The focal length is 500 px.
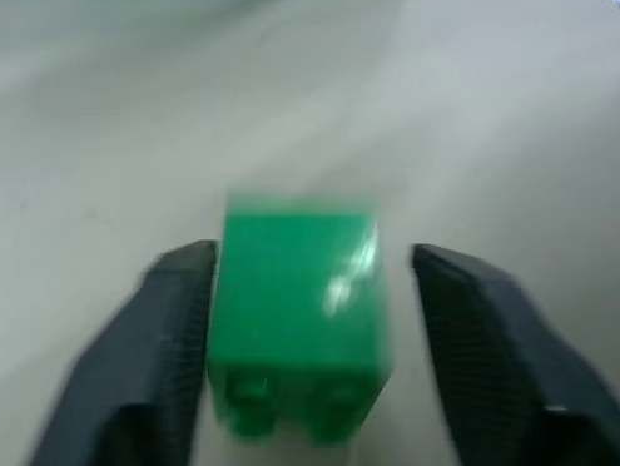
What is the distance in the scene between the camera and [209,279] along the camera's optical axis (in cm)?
8.8

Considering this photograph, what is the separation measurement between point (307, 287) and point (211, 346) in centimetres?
2.1

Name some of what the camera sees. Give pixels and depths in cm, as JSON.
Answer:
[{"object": "green block", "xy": [299, 308], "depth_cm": 9.1}]

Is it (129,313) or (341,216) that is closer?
(129,313)

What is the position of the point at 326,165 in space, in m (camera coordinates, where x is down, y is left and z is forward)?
(-0.022, -0.005, 0.164)

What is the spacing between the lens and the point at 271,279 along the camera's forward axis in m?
0.09

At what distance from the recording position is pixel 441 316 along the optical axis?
0.09m

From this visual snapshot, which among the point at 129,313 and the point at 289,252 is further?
the point at 289,252

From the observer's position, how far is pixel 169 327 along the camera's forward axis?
6.8 cm

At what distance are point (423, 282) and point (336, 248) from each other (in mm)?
18

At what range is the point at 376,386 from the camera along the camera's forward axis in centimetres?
8.7

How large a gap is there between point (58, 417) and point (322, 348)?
4.3cm

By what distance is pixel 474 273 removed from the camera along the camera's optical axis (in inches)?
3.21

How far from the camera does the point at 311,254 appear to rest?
3.85 inches

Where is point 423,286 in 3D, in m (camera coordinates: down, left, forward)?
(0.010, -0.022, 0.099)

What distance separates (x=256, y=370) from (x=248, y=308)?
0.44 inches

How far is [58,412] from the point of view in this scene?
0.196 feet
